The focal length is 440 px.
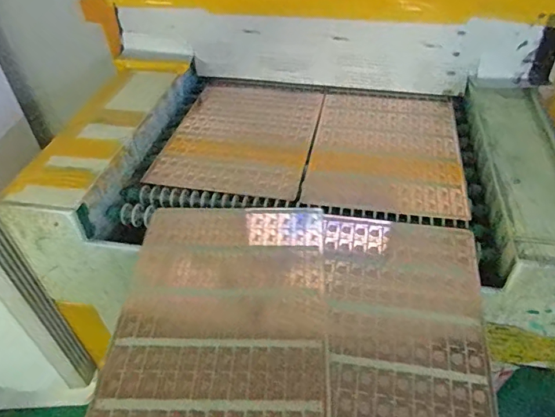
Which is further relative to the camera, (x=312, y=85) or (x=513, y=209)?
(x=312, y=85)

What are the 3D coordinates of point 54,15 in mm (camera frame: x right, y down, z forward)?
(-573, -496, 1171)

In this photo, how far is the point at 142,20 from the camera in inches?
43.75

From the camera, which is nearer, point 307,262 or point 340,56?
point 307,262

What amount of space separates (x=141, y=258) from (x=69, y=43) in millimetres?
731

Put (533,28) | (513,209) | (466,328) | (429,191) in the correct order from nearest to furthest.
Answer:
(466,328) → (513,209) → (429,191) → (533,28)

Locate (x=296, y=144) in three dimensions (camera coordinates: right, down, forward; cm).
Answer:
(4.2, -14.0, 96.7)

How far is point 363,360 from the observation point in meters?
0.602

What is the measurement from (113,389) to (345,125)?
70.4 centimetres

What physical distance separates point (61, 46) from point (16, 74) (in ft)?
0.526

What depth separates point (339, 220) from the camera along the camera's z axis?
790 millimetres

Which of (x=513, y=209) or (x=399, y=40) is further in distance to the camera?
(x=399, y=40)

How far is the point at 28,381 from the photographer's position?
1786 mm

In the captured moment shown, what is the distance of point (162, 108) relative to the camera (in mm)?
1032

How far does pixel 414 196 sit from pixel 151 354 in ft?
1.730

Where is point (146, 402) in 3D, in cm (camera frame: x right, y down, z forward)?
(-16.8, 24.9, 57.8)

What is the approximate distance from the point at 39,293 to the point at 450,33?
1.181 metres

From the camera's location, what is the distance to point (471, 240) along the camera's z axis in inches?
29.42

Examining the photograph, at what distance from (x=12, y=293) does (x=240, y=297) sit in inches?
30.60

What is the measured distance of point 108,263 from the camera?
0.805 m

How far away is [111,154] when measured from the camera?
2.780 feet

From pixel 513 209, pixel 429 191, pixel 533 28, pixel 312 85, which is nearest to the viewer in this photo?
pixel 513 209

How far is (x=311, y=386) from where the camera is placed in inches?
22.89
